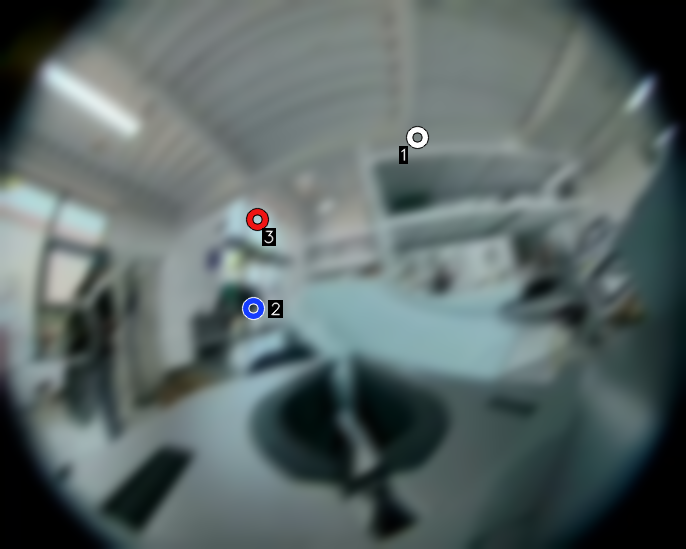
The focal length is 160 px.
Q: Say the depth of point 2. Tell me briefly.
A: Depth: 3.65 m.
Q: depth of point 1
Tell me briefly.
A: Looks like 1.35 m.
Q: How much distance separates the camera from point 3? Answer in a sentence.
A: Its depth is about 4.98 m.
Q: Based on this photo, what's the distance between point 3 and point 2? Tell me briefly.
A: Best guess: 3.05 m.
